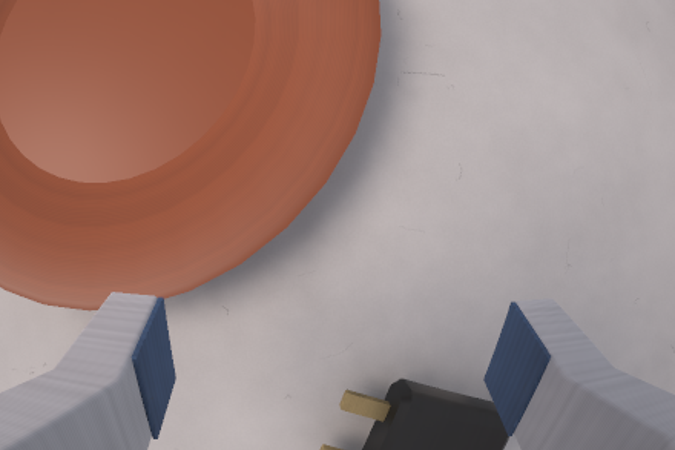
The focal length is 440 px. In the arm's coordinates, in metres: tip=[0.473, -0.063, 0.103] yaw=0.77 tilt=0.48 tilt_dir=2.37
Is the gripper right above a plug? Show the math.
Plug: at (422, 449)
Where the gripper would land: (320, 297)
Offset right in the picture ≈ 0.034 m
Offset up in the picture ≈ -0.048 m
Picture right, in the arm's axes = (cos(yaw), sin(yaw)) = (cos(0.77), sin(0.77)) = (0.718, 0.696)
Picture up, in the arm's axes = (-sin(yaw), cos(yaw)) = (-0.696, 0.718)
Move = offset right × picture right + offset up × picture up = 0.034 × (0.718, 0.696) + (-0.048) × (-0.696, 0.718) = (0.058, -0.011) m
New position = tip + move = (0.473, -0.063) + (0.058, -0.011) = (0.531, -0.074) m
Length of the move = √(0.058² + (-0.011)²) = 0.059 m
Lined up (within 0.02 m)? 0.059 ≥ 0.02, so no
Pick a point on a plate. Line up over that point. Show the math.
Plate: at (140, 69)
Where the gripper would land: (320, 297)
Offset right in the picture ≈ -0.069 m
Offset up in the picture ≈ 0.080 m
Picture right, in the arm's axes = (cos(yaw), sin(yaw)) = (cos(0.77), sin(0.77)) = (0.718, 0.696)
Picture up, in the arm's axes = (-sin(yaw), cos(yaw)) = (-0.696, 0.718)
Move = offset right × picture right + offset up × picture up = -0.069 × (0.718, 0.696) + 0.080 × (-0.696, 0.718) = (-0.105, 0.009) m
New position = tip + move = (0.473, -0.063) + (-0.105, 0.009) = (0.368, -0.054) m
Length of the move = √((-0.105)² + 0.009²) = 0.105 m
Already lined up (within 0.02 m)? 0.105 ≥ 0.02, so no
